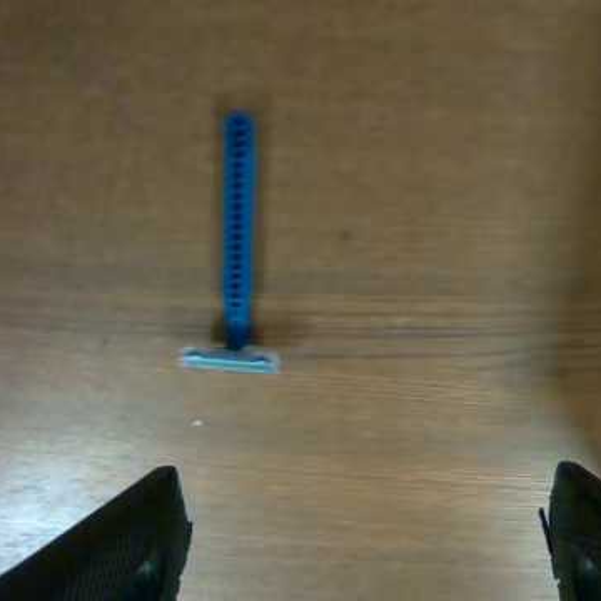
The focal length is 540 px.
1. Please say if the slim blue plastic razor seen at (231, 358) is on the left or right of the tool.
left
2. how far till the fingertips are even with the slim blue plastic razor seen at (231, 358)
14.7 cm
